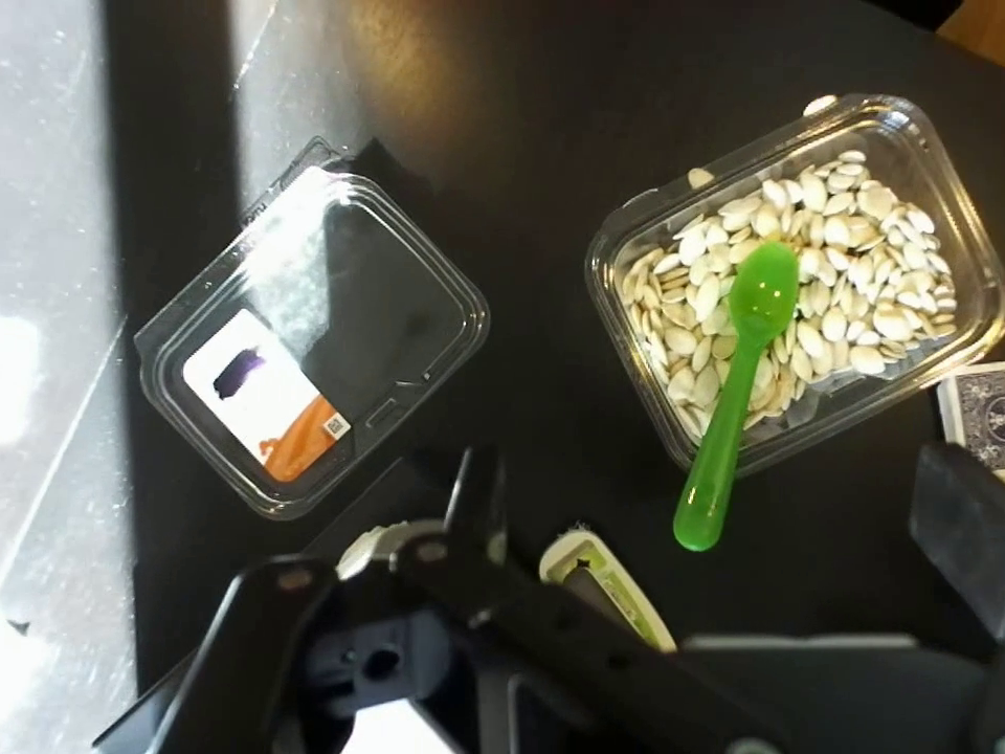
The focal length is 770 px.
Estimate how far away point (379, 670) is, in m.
0.115
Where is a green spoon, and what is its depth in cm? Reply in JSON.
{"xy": [762, 296], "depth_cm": 37.5}
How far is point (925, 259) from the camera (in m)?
0.388
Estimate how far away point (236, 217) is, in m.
0.439
